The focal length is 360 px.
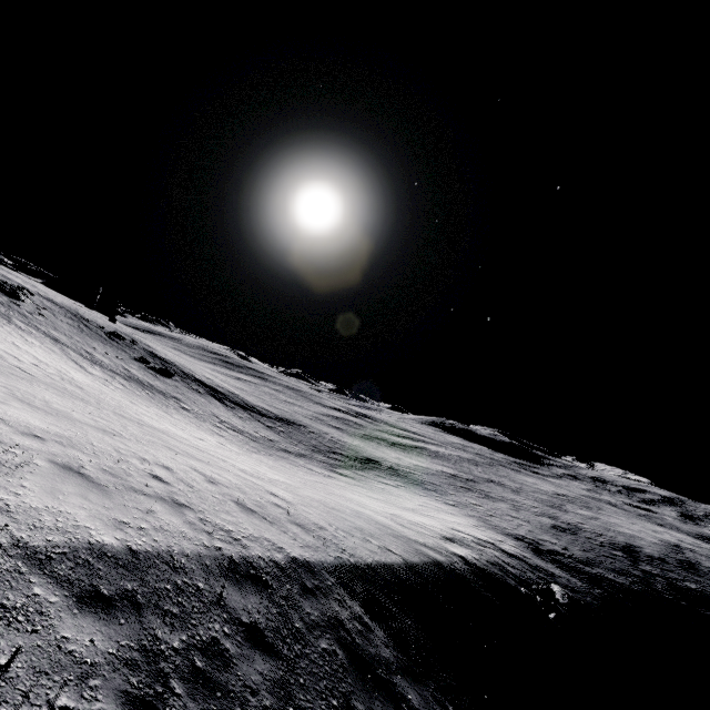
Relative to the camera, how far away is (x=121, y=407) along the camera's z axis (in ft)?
57.5

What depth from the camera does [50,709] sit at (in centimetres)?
294

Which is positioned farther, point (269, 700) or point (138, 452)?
point (138, 452)

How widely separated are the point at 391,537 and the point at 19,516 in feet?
43.9

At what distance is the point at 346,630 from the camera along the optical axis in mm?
7016

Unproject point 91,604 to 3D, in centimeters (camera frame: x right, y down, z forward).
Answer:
(-291, 275, 392)

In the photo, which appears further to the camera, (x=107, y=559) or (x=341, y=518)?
(x=341, y=518)

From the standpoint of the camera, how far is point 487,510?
39.9 meters

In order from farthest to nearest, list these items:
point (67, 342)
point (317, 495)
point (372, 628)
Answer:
point (67, 342)
point (317, 495)
point (372, 628)

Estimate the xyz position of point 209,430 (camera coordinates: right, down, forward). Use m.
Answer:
(-11.81, 6.15, 28.75)

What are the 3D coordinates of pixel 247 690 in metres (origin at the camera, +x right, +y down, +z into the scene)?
(-1.35, 4.23, 4.48)

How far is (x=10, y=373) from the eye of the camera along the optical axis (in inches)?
455

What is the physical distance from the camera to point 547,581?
23906mm

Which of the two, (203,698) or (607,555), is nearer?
(203,698)

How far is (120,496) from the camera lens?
6.09 meters

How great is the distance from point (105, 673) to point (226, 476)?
26.6 ft

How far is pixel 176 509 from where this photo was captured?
6.80m

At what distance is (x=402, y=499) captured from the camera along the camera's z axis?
3186 centimetres

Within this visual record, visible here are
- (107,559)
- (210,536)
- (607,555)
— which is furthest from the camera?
(607,555)

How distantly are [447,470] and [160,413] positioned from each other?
5086cm

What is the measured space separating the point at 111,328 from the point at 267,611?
50972mm

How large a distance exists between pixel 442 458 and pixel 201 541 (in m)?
72.6

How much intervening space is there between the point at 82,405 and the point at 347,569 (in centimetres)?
1031
